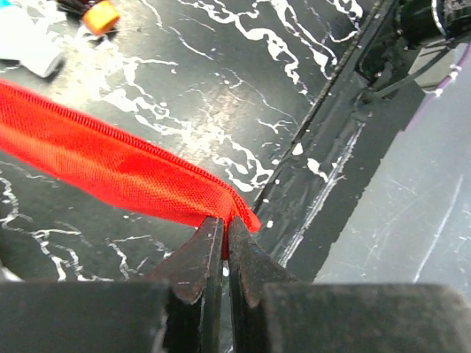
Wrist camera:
The camera depth at the pouch located at [86, 151] is 137 mm.
The distance from the pouch located at [86, 151] to pixel [201, 253] is 72 mm.
Out of pixel [201, 253] and pixel [388, 63], the one further from the camera is pixel [388, 63].
Along the camera's viewing axis, pixel [212, 106] is 371 mm out.
In camera coordinates, pixel [59, 242] has a depth of 329 mm.
Checking pixel [248, 196] against pixel [42, 219], the one with less depth is pixel [42, 219].
The distance between the lens and pixel [454, 279] is 544 mm.
